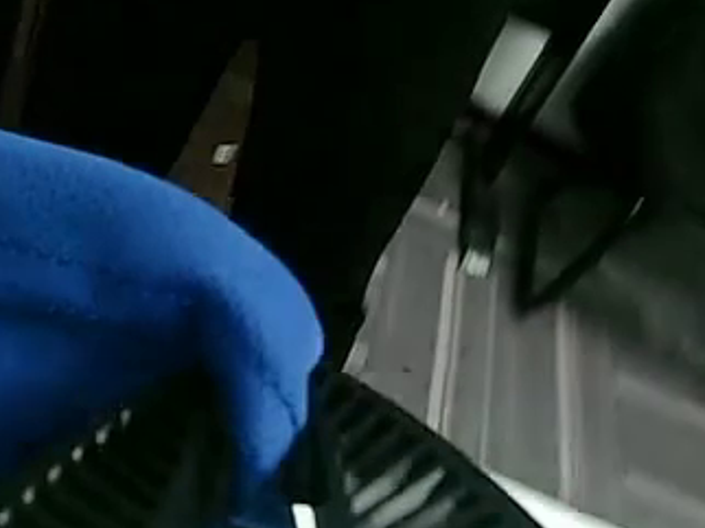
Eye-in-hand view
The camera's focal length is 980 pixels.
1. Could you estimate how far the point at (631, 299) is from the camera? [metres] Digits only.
1.889
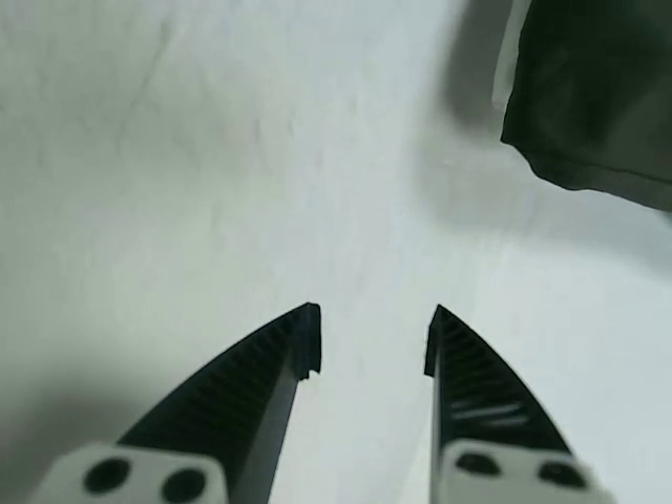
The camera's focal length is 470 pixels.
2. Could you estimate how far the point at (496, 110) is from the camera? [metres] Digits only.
0.235
